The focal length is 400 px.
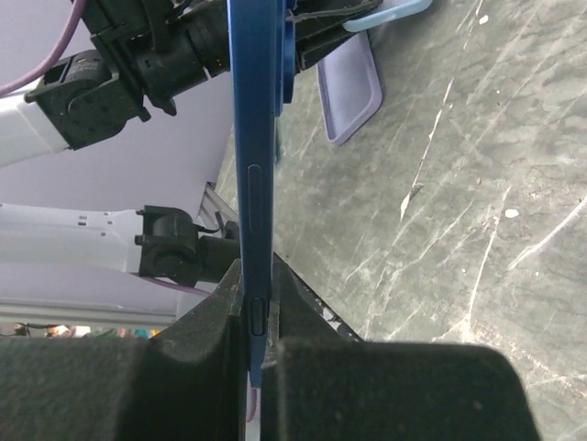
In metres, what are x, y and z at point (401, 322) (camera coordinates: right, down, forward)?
(0.079, 0.074, 0.295)

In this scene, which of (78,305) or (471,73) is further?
(78,305)

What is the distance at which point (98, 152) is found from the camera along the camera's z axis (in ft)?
2.286

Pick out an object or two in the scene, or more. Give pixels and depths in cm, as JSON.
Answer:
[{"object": "dark blue phone", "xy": [253, 139], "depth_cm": 7.4}]

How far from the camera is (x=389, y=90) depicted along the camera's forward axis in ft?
1.172

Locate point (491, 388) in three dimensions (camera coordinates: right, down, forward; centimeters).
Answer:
(1.6, 1.3, 3.2)

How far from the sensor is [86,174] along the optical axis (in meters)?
0.699

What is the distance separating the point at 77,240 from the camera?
43.2 cm

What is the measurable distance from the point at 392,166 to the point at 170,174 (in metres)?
0.536

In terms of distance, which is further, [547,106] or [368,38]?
[368,38]

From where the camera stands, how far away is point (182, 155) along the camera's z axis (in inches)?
29.89

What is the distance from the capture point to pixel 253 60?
0.212ft

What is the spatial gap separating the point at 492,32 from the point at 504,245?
5.79 inches

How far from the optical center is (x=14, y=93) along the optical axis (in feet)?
1.087

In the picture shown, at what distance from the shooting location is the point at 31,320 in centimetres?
70.8

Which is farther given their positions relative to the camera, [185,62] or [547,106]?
[185,62]

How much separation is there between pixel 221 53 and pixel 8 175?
21.21 inches

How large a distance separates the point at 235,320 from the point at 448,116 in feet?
0.846
